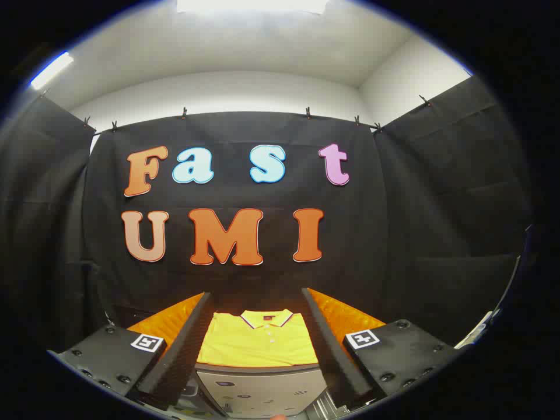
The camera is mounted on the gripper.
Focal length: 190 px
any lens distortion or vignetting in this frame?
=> yes, strong fisheye with dark corners
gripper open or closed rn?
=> open
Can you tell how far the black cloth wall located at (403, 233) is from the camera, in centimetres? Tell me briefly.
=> Around 100.1 centimeters.
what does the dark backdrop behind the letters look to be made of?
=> black cloth
